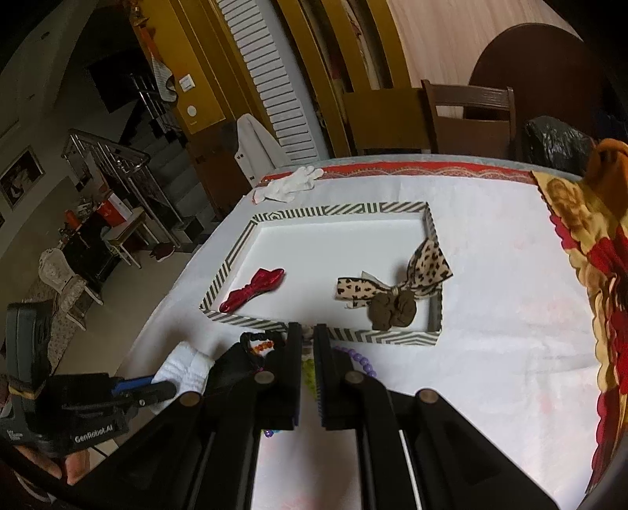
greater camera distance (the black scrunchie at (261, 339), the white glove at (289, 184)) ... white glove
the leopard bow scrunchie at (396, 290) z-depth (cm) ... 26
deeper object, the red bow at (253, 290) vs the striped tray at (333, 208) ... striped tray
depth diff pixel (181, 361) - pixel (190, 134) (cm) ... -92
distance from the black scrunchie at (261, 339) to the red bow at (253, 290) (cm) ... 8
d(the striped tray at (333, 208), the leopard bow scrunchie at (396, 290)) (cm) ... 20
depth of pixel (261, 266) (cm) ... 41
